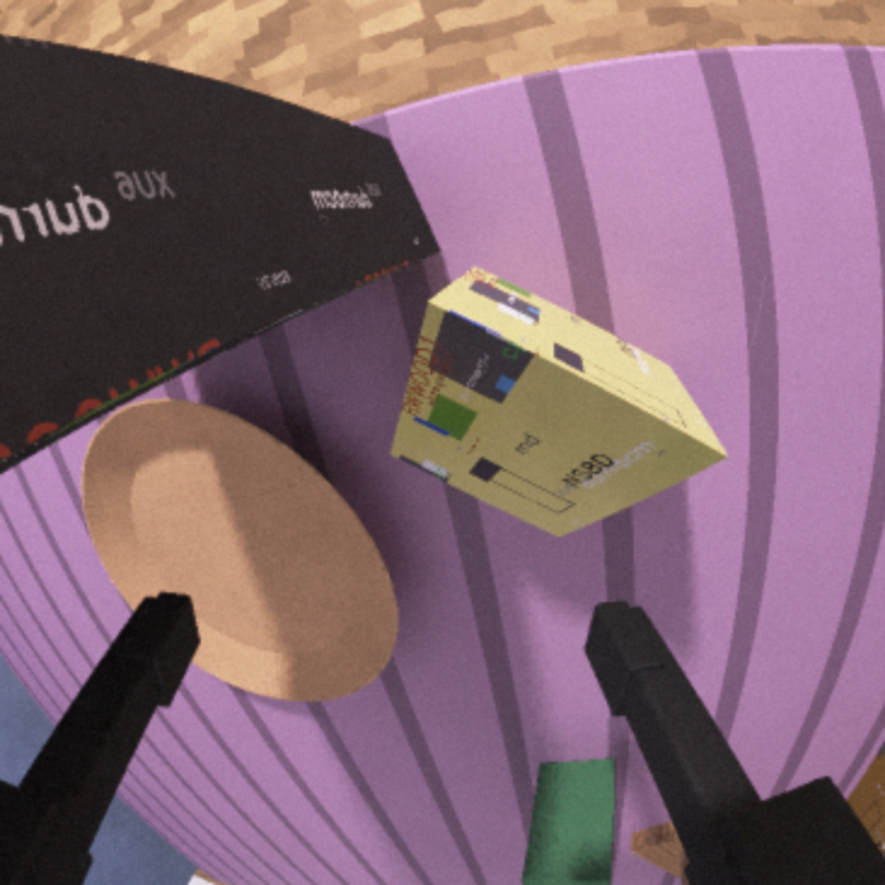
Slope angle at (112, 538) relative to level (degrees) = 34
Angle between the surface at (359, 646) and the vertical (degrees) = 57
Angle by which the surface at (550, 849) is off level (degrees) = 90
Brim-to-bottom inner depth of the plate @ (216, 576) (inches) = 0.6
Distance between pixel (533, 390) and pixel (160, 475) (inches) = 7.4
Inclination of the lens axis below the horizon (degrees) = 62
